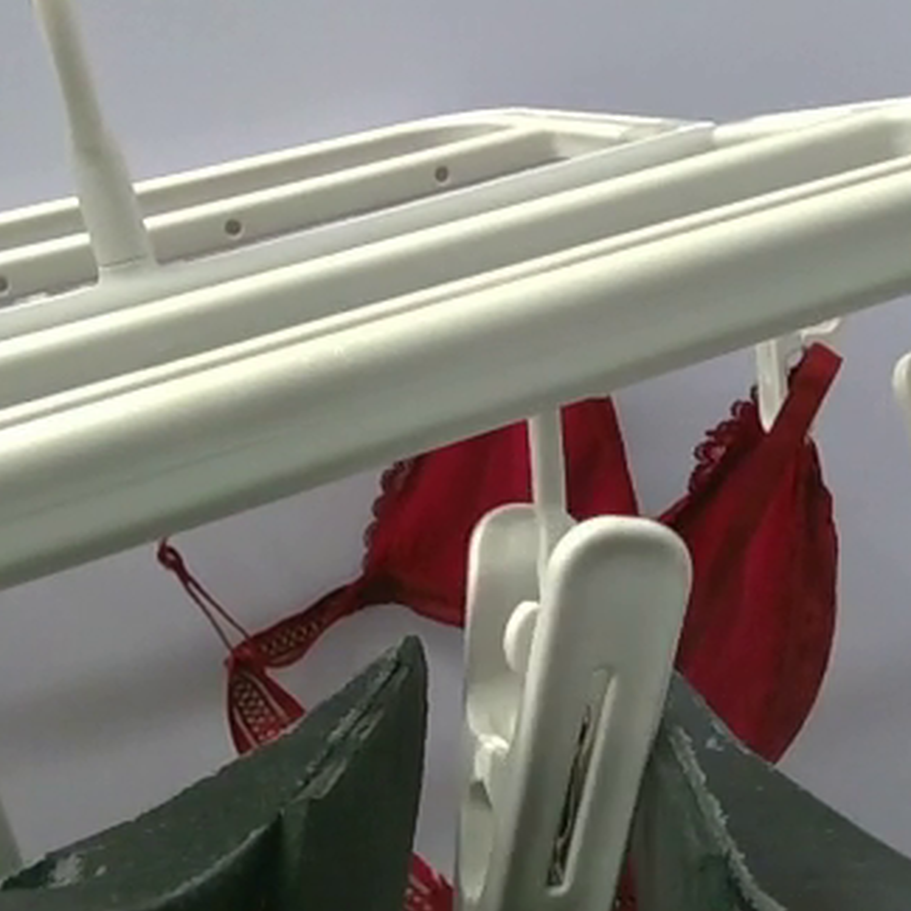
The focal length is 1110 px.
The small white clip at <574, 619> within 28 mm of the fingers' ends? Reply YES or NO.
Answer:
NO
